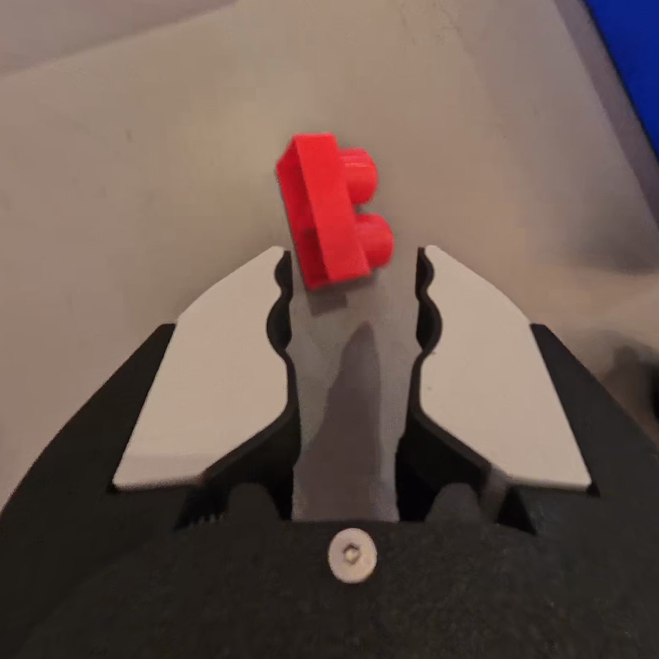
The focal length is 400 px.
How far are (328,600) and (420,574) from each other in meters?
0.011

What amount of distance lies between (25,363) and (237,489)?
145mm

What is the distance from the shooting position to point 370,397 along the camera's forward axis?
19.9cm

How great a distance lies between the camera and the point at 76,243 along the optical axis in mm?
168

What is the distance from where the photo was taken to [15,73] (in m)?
0.160

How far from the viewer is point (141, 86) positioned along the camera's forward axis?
0.171 meters

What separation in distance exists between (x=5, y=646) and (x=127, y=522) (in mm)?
15

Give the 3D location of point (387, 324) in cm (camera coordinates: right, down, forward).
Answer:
(3.1, -0.4, 20.1)

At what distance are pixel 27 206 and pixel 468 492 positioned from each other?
7.45 inches

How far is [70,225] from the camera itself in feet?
0.548

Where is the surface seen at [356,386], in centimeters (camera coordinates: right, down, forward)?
(1.5, 2.6, 19.7)

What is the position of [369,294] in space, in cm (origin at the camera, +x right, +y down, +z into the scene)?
(2.2, -1.9, 19.8)

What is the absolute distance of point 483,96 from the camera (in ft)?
0.698

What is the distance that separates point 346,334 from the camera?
0.196 m

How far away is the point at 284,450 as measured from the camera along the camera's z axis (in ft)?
0.252

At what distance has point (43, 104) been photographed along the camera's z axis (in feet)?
0.535
